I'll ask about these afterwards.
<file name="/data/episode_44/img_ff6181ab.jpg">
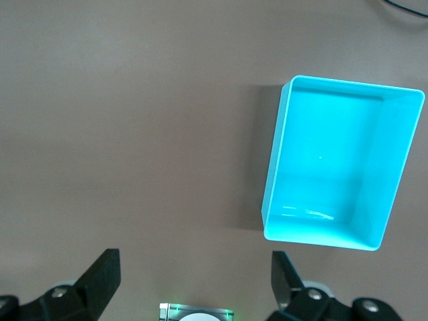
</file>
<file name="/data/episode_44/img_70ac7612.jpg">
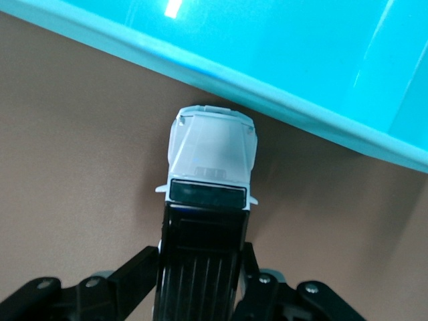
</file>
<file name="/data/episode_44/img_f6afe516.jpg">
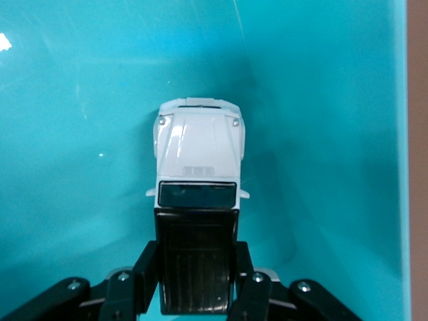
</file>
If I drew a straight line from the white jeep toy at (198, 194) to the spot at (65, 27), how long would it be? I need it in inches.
4
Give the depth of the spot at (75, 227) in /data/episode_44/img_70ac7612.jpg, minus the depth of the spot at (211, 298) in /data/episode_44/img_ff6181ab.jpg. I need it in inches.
-20
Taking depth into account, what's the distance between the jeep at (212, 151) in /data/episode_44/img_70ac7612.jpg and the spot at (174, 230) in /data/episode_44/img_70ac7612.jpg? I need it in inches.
2
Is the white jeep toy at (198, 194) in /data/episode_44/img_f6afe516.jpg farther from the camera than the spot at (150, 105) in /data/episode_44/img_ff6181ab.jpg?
No
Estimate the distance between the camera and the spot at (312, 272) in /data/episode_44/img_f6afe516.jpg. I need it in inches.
8
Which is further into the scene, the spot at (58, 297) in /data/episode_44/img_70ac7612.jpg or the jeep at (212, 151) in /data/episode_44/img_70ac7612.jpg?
jeep at (212, 151) in /data/episode_44/img_70ac7612.jpg
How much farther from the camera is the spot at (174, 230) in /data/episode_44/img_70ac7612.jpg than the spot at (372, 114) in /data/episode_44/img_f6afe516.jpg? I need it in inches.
1
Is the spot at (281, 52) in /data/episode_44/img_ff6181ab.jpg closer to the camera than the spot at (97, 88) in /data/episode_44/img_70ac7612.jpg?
No
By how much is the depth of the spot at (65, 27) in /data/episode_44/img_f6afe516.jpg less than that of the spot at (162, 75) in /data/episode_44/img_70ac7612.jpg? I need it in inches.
1
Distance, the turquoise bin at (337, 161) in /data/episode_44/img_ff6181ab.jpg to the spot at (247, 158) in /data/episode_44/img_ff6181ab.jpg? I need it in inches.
8
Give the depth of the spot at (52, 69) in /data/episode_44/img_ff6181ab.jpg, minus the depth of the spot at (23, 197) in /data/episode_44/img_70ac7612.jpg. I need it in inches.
15
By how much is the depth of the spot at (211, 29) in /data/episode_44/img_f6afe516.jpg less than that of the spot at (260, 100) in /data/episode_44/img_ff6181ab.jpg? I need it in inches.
16
